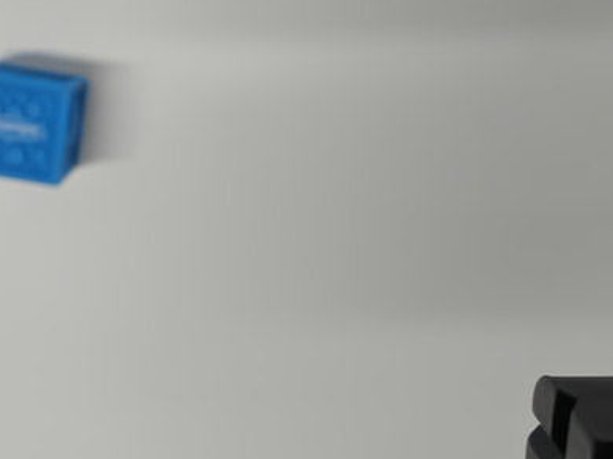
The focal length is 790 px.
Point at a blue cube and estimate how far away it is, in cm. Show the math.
Position in the image: (22, 113)
Opposite edges: (13, 176), (28, 69)
Size in the image = √((28 − 13)² + (176 − 69)²) = 108 px
True size ≈ 5.6 cm
Distance from the camera = focal length × true size / size in the image = 790 × 5.6 / 108 = 41.0 cm
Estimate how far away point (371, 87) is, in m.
0.452
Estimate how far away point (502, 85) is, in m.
0.452
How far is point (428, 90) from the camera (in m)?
0.452
